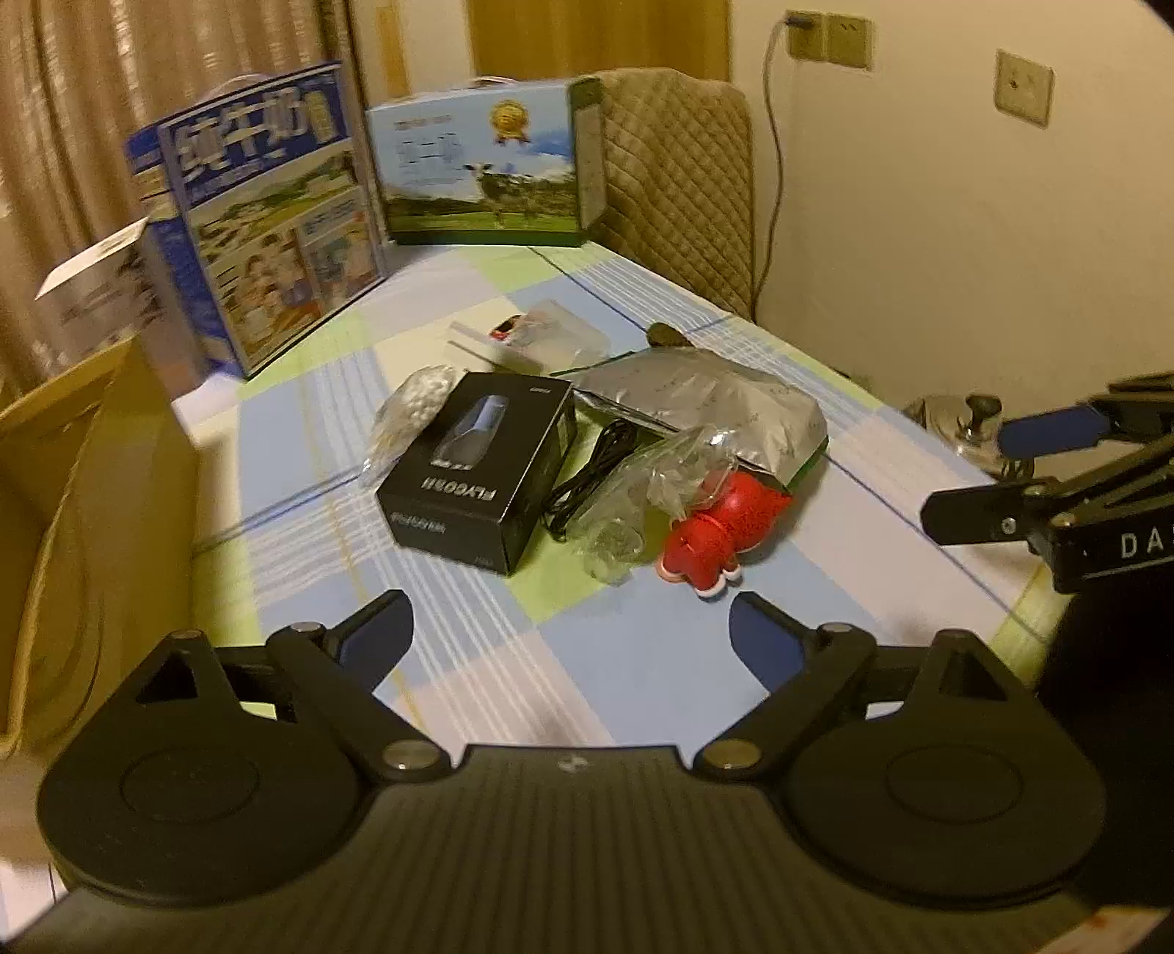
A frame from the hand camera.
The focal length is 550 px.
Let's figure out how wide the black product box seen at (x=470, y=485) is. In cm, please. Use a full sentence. The breadth of the black product box seen at (x=470, y=485) is about 8.6cm.
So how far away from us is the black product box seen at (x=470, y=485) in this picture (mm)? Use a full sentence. The distance from the camera to the black product box seen at (x=470, y=485) is 297mm.
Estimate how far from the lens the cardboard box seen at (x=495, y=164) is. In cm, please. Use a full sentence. The distance from the camera to the cardboard box seen at (x=495, y=164) is 58.1cm.
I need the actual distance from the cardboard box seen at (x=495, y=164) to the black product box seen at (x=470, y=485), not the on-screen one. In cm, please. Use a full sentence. The straight-line distance between the cardboard box seen at (x=495, y=164) and the black product box seen at (x=470, y=485) is 46.8cm.
